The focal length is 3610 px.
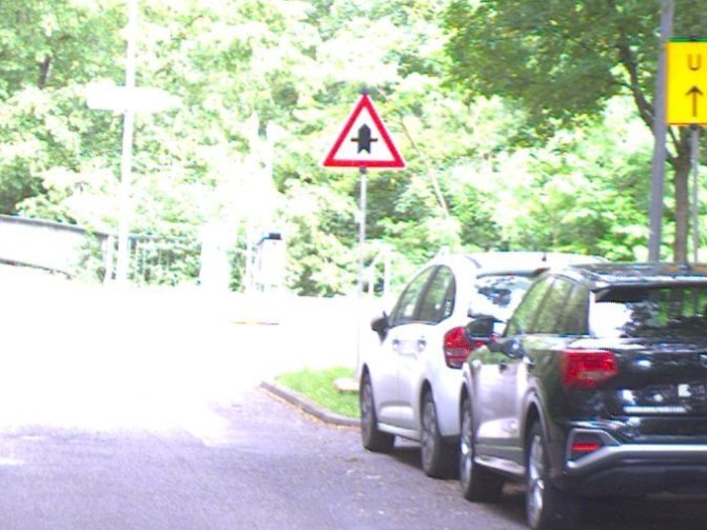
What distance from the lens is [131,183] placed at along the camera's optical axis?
238 feet

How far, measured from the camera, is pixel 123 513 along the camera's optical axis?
21.4 metres

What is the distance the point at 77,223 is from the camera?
223 feet

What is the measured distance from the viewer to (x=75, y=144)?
73519 mm

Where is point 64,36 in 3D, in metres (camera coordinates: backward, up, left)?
(-74.30, 4.68, 5.94)

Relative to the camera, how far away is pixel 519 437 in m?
21.6

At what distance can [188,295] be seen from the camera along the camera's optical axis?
192 feet

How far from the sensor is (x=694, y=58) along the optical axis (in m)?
32.7

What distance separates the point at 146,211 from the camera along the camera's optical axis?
203 feet

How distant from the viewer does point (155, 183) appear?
7590cm
